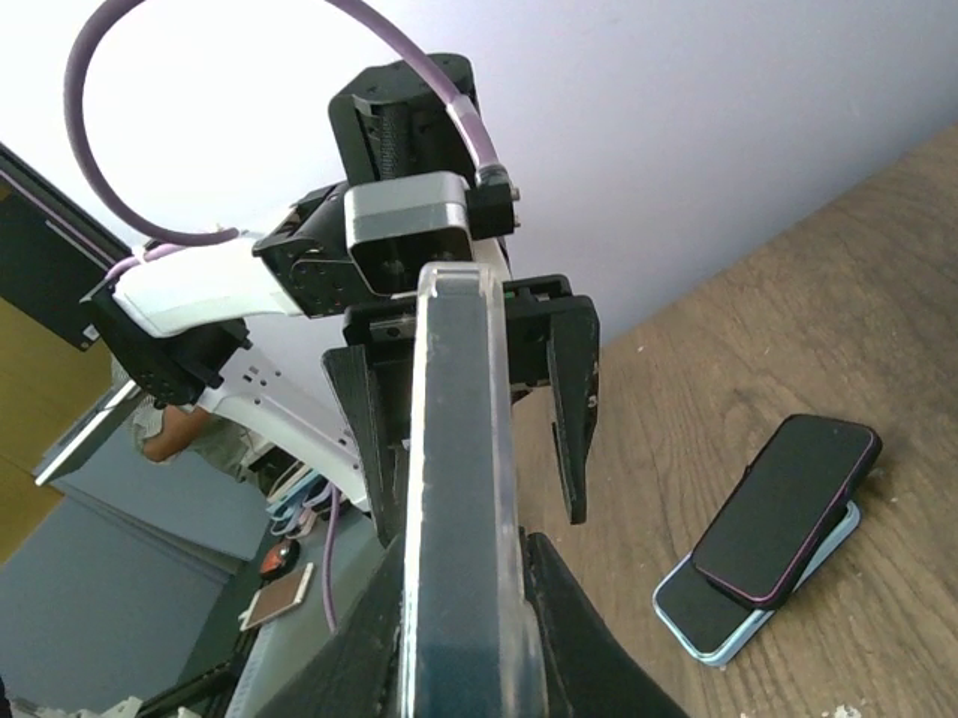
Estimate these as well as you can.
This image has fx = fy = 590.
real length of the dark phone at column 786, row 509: 0.153 m.
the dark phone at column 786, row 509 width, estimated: 0.073 m.
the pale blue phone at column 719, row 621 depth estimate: 0.402 m.
